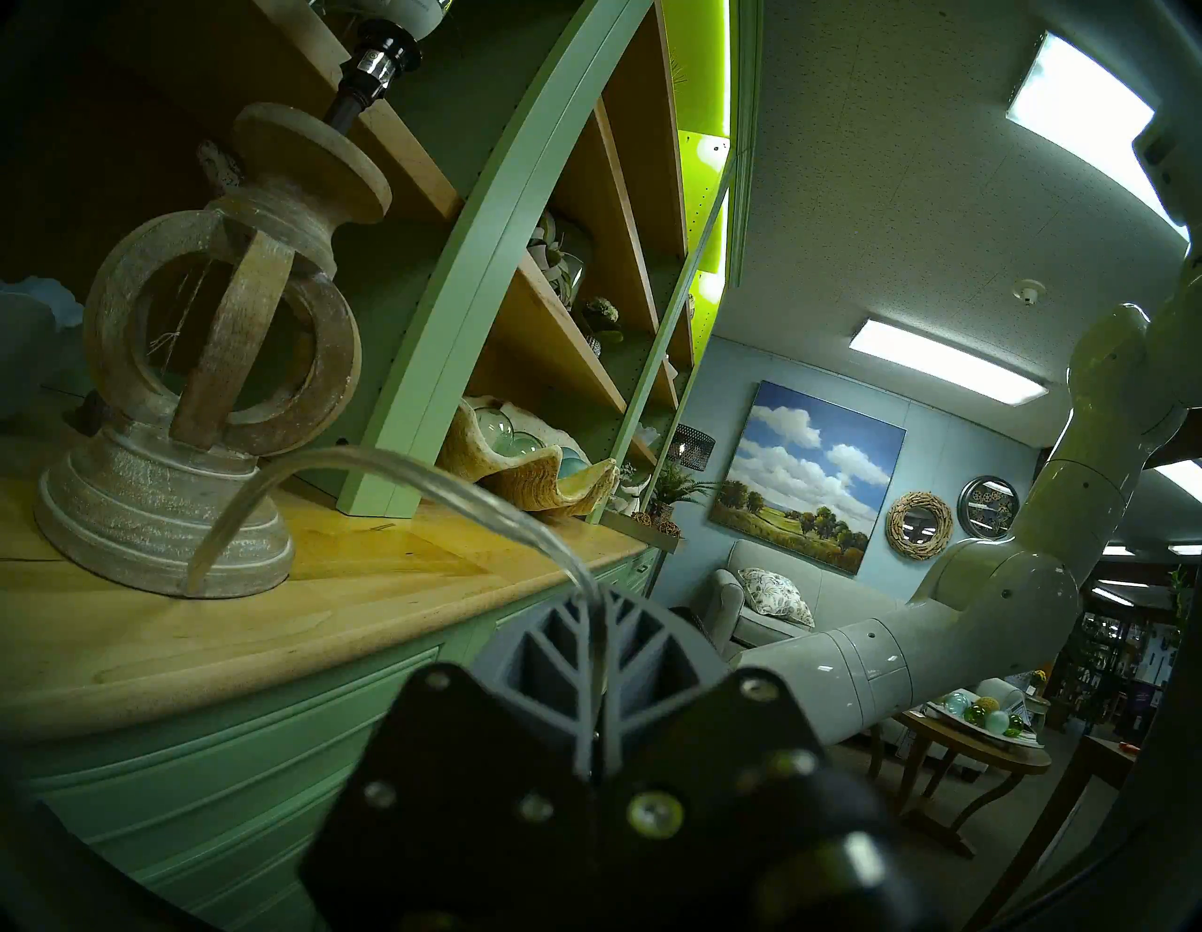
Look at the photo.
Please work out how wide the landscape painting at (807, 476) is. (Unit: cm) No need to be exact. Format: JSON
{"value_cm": 130}
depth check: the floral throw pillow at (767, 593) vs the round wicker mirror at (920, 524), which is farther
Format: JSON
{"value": "round wicker mirror"}
